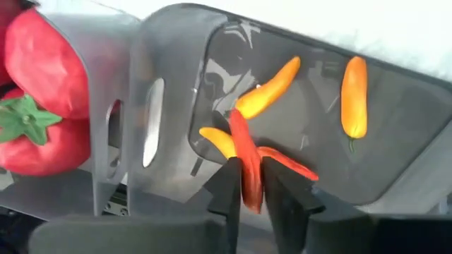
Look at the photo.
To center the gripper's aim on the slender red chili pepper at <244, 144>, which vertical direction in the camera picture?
Up
